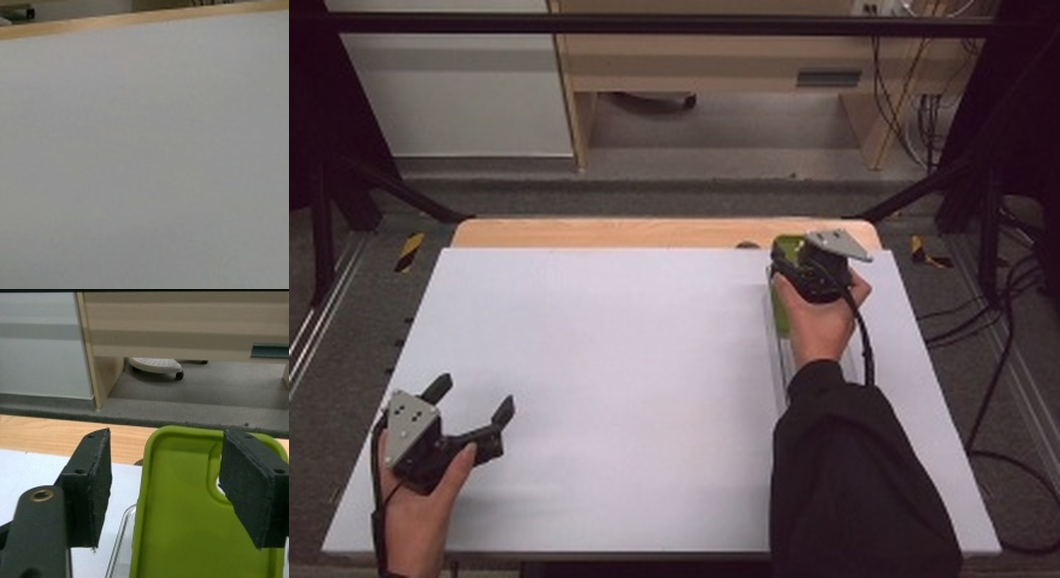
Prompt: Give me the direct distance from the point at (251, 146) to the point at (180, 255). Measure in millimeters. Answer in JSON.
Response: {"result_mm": 114}

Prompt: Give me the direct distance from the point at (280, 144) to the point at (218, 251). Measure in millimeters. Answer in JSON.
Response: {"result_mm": 115}

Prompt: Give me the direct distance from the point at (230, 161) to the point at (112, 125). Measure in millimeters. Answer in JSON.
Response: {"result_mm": 85}

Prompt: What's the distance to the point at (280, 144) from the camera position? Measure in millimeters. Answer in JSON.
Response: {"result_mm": 306}

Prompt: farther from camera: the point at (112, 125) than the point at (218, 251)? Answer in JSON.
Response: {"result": true}

